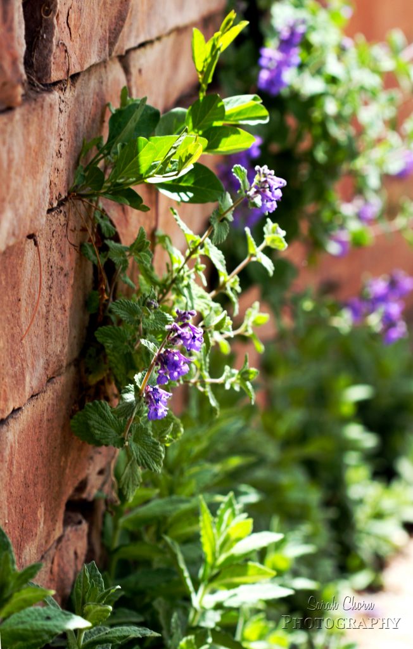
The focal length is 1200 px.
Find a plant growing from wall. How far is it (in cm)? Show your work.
Position in the image: (183, 291)
Edge pixels: (131, 495), (231, 12)
Apparent span = √((231 - 131)² + (495 - 12)²) = 493 px
Physical span ≈ 31.4 cm
Depth = focal length · physical span / apparent span = 1200 · 31.4 / 493 = 76.4 cm
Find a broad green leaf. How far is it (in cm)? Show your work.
Position in the image: (247, 595)
Edge pixels: (203, 601), (293, 591)
Apparent span = √((293 - 203)² + (601 - 591)²) = 91 px
Physical span ≈ 6.4 cm
Depth = focal length · physical span / apparent span = 1200 · 6.4 / 91 = 84.4 cm
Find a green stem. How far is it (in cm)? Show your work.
Position in the image: (196, 249)
Edge pixels: (158, 300), (242, 196)
Apparent span = √((242 - 158)² + (300 - 196)²) = 134 px
Physical span ≈ 8.7 cm
Depth = focal length · physical span / apparent span = 1200 · 8.7 / 134 = 77.9 cm
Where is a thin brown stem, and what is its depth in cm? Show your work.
Position in the image: (39, 288)
Edge pixels: (21, 342), (34, 234)
Apparent span = √((34 - 21)² + (342 - 234)²) = 109 px
Physical span ≈ 6.3 cm
Depth = focal length · physical span / apparent span = 1200 · 6.3 / 109 = 69.4 cm
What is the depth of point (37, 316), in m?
0.709
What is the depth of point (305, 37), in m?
1.134
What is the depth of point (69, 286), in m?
0.753
